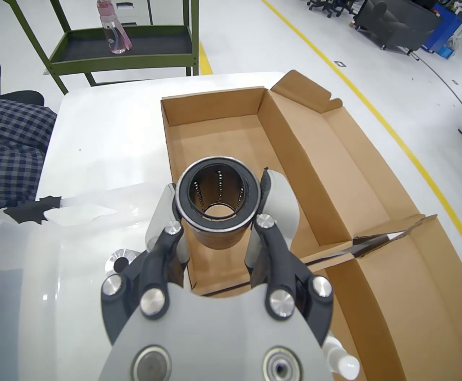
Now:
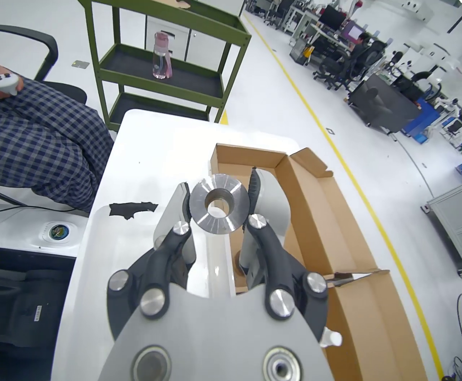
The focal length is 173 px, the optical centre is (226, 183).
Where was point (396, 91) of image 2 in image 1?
[407, 1]
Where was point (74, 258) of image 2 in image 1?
hidden
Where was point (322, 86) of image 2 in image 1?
[321, 16]
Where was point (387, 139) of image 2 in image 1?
[408, 59]
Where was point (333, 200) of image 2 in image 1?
[346, 137]
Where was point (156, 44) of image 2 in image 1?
[101, 15]
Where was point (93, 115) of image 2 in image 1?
[44, 113]
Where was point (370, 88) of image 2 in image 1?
[376, 3]
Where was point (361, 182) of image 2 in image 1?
[385, 115]
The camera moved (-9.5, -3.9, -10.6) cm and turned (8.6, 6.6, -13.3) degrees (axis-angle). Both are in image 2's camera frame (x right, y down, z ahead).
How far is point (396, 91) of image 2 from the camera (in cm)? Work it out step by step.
In image 1: (407, 1)
Lens distortion: too large to triangulate
Estimated depth: about 222.1 cm
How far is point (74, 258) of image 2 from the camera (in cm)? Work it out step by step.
In image 1: hidden, so can't triangulate
Estimated depth: about 47.4 cm
